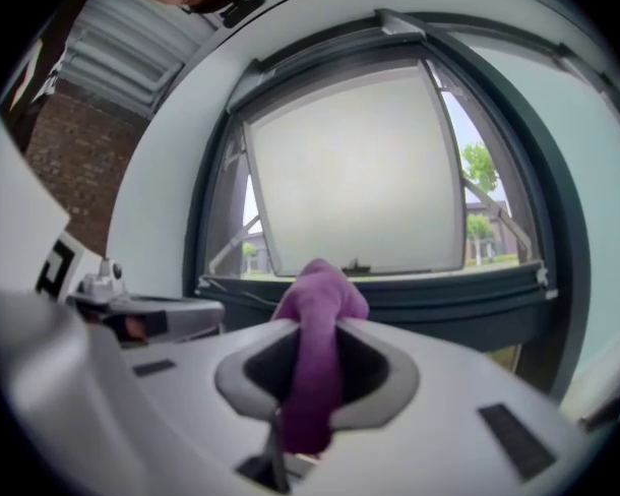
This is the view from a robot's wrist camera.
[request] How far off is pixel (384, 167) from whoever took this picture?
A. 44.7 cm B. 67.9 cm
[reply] A
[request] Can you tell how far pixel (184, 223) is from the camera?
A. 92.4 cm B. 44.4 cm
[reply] B
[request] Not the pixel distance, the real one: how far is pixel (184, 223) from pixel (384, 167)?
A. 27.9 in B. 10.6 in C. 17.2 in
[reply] A
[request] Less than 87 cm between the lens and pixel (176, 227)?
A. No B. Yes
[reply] B
